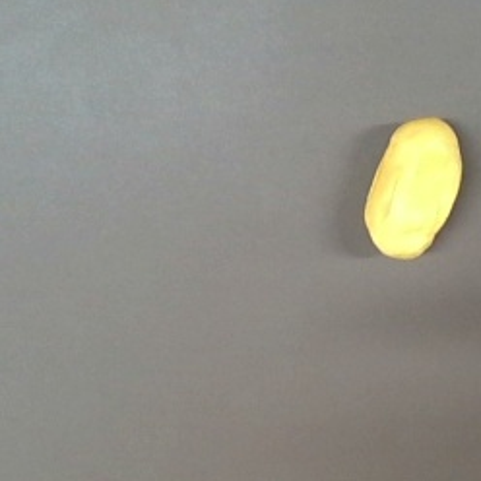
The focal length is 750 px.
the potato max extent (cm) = 9.3
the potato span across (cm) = 5.4
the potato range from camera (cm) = 47.4
